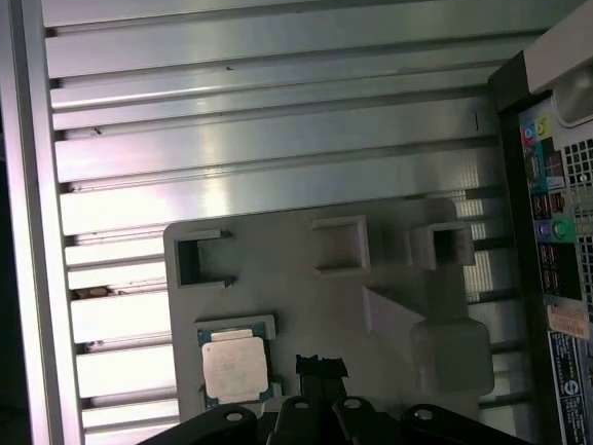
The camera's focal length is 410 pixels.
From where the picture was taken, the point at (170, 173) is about 30 cm away.
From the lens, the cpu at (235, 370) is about 28 cm away.
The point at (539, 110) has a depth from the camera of 27 cm.
